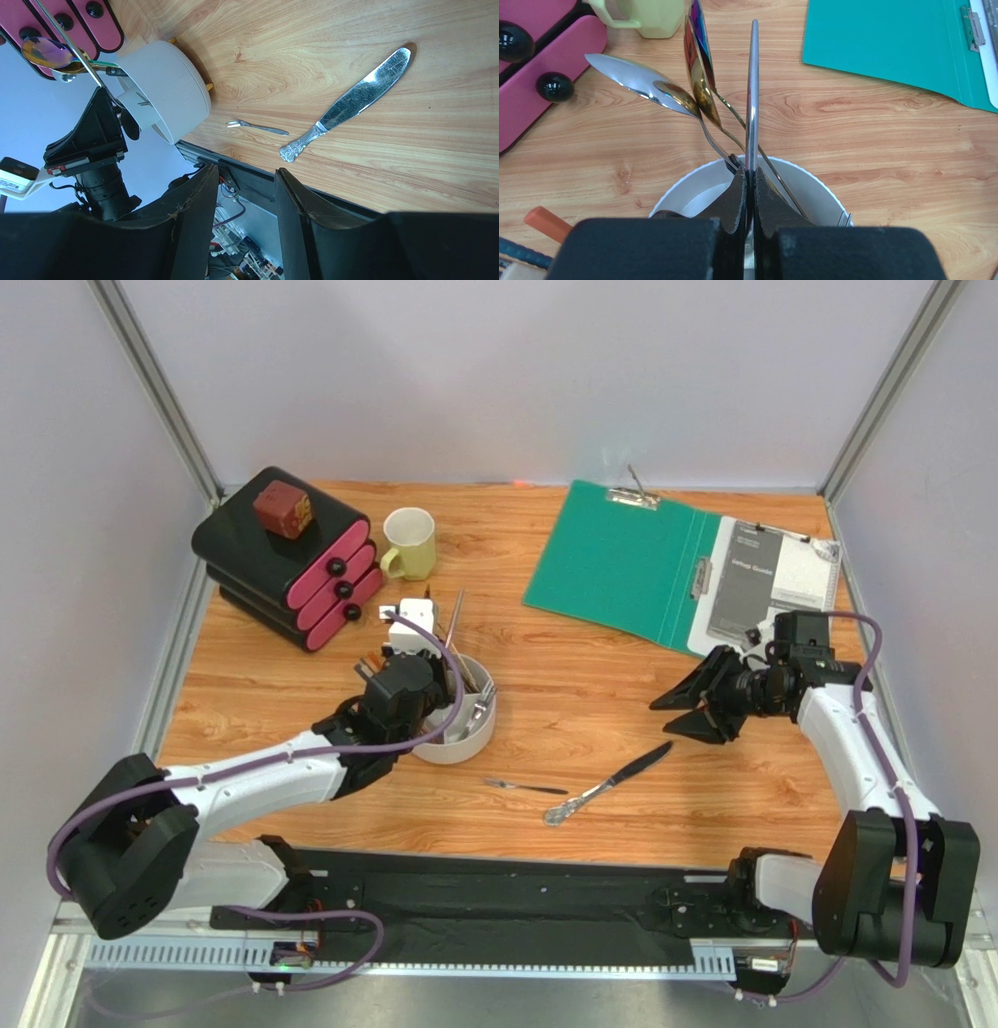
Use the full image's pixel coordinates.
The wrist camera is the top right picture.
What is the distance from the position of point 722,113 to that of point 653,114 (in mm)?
79

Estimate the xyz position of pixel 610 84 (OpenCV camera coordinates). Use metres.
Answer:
(-0.167, -0.069, 0.297)

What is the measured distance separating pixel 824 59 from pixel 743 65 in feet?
0.368

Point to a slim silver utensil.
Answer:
(752, 88)

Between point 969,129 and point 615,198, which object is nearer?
point 615,198

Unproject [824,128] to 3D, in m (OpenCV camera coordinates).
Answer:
(0.091, -0.017, 0.314)

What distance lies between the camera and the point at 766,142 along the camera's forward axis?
0.973 ft

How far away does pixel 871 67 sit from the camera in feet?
1.153

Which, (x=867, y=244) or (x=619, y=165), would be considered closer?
(x=867, y=244)

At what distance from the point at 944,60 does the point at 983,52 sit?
0.082 m

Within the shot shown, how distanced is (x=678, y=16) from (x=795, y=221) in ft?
1.022

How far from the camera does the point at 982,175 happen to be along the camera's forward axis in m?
0.320

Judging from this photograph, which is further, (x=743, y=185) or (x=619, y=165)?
(x=619, y=165)

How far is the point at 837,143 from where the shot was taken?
1.012 feet

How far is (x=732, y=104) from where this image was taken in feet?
1.013

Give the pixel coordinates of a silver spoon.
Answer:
(624,74)

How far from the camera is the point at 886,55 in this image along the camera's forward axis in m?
0.365

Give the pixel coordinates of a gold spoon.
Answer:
(701,93)

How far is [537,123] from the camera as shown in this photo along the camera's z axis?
0.268m

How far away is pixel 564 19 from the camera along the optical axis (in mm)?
242
